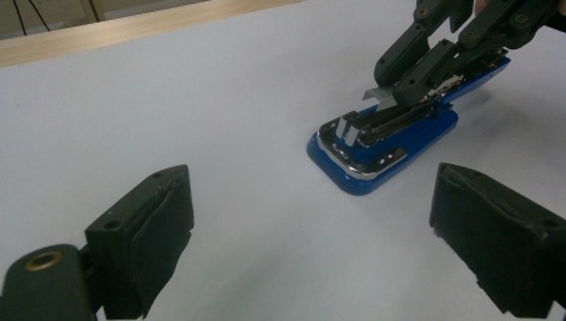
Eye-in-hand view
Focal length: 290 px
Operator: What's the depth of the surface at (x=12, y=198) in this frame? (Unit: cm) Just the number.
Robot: 16.8
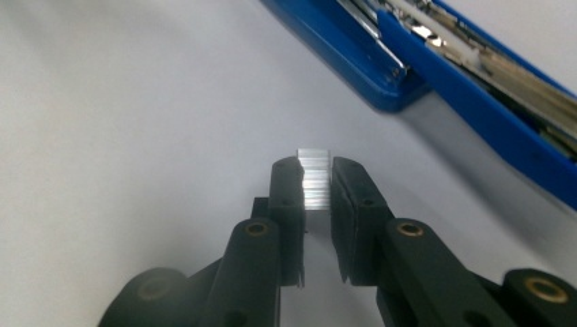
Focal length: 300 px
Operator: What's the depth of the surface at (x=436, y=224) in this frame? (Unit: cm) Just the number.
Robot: 11.6
